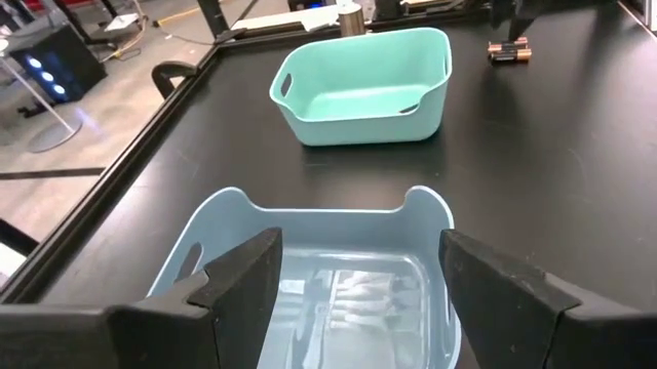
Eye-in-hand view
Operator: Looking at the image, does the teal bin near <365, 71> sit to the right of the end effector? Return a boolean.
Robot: true
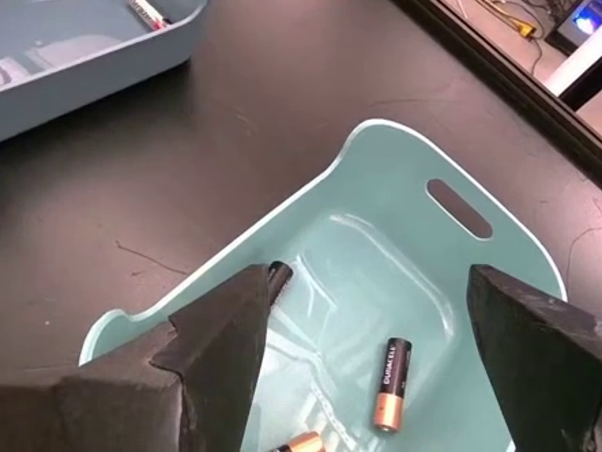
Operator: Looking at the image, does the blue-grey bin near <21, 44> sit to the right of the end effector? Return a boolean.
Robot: false
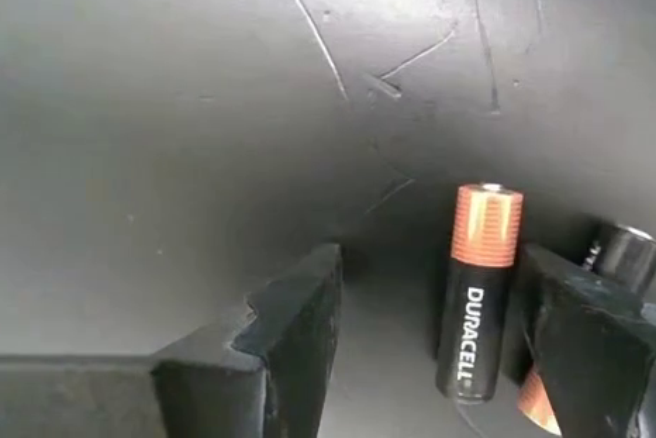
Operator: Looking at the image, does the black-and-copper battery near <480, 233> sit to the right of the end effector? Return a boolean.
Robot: true
